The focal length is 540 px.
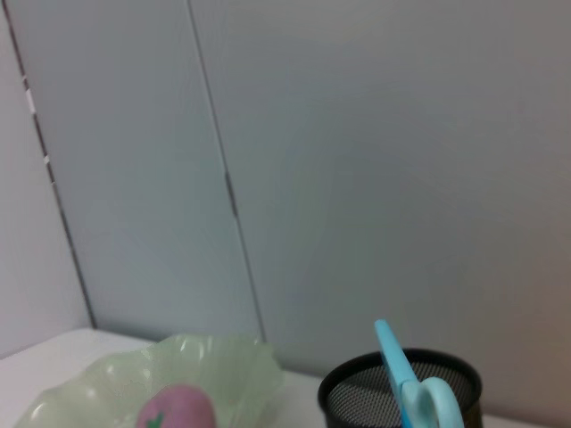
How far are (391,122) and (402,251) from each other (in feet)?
0.338

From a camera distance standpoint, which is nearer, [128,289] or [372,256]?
[372,256]

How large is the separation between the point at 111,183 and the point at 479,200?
498 millimetres

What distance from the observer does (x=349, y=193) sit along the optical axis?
457 millimetres

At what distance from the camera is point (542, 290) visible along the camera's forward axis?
370 millimetres

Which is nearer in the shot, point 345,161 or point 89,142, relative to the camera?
point 345,161

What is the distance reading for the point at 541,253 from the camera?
0.364 metres

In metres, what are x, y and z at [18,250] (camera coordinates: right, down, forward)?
(-0.395, 0.050, 0.789)

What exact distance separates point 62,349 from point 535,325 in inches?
25.17

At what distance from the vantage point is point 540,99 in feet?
1.122

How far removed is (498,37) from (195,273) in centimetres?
42.4

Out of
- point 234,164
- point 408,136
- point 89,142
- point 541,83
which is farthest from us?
point 89,142

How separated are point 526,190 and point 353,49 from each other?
0.166 m

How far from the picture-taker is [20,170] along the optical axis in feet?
2.589

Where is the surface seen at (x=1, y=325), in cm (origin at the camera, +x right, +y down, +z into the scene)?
(-41.3, 15.8, 77.6)

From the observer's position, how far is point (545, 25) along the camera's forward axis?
0.330m

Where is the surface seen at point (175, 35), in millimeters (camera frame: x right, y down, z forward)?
(-118, -183, 554)

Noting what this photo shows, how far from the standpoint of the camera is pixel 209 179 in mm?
577

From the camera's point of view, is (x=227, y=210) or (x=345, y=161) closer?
(x=345, y=161)

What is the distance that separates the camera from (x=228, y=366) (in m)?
0.514

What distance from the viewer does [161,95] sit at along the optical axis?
0.594m

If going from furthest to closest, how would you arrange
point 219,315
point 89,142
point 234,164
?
point 89,142 > point 219,315 > point 234,164

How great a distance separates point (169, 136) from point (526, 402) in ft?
1.416
